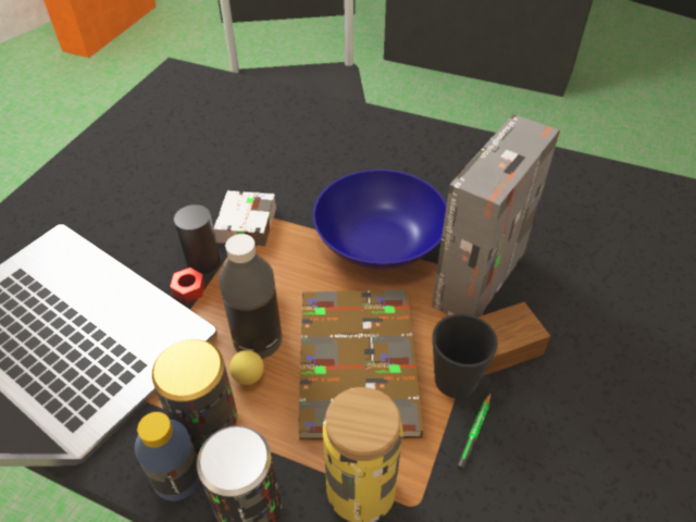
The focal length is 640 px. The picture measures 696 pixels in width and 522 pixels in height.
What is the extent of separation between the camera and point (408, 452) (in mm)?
694

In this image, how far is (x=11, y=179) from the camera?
2450mm

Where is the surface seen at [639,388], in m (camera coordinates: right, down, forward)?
(0.337, 0.148, 0.749)

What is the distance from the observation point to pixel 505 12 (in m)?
2.634

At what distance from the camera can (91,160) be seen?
1.038m

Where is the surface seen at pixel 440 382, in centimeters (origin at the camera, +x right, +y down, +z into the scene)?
(10.5, 13.7, 72.6)

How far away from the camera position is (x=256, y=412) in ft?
2.383

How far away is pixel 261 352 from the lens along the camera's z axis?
2.515 ft

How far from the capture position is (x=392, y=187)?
0.939 meters

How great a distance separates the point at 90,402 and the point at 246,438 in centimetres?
25.1

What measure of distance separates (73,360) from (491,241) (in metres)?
0.510

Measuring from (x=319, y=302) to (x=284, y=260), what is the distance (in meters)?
0.105

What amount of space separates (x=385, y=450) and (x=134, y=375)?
35.2cm

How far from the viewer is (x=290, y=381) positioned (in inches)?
29.70

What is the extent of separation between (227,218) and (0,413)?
1.250ft

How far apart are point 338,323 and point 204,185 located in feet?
1.162

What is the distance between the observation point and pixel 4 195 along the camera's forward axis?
2.390m

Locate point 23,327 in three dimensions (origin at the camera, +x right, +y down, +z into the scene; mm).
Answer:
(-411, 85, 792)
